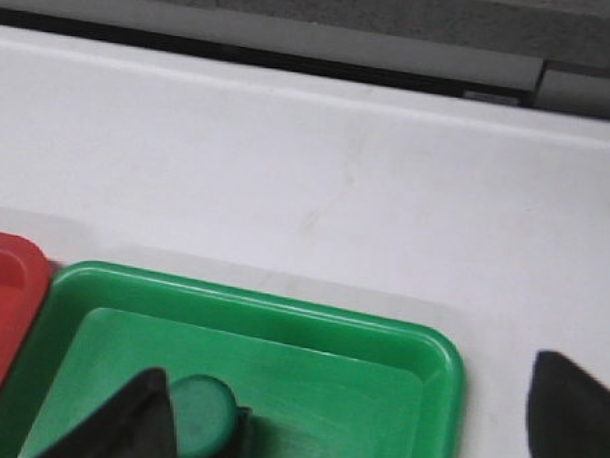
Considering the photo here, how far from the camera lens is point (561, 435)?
0.10 metres

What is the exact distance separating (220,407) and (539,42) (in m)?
0.29

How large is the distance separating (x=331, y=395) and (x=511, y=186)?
0.608 feet

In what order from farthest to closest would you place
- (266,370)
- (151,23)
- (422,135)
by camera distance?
(151,23)
(422,135)
(266,370)

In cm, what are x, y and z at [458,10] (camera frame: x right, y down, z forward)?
(9.3, -13.3, 39.9)

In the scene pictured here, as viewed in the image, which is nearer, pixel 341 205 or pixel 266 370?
pixel 266 370

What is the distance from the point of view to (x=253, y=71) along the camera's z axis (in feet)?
1.65

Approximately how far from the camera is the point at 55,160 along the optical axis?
0.48 metres

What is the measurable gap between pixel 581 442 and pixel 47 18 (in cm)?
54.3

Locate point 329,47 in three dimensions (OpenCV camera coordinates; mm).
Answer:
(18, -132, 480)

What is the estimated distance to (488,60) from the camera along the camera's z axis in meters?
0.45

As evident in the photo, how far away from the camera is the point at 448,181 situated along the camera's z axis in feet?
1.45

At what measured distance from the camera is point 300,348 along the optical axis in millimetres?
390

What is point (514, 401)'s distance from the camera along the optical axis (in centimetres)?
36.8

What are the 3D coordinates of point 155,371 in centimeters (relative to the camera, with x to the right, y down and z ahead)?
(-2.5, 2.4, 11.2)

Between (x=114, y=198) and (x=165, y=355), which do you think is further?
(x=114, y=198)

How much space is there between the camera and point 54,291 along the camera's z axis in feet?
1.29

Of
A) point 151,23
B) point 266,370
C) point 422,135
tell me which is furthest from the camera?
point 151,23

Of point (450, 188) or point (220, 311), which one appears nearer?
point (220, 311)

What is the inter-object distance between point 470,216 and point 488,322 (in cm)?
7.4

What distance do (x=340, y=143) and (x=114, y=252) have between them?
16.9 centimetres

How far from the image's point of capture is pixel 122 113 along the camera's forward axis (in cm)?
49.2

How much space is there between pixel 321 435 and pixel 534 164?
0.758 feet
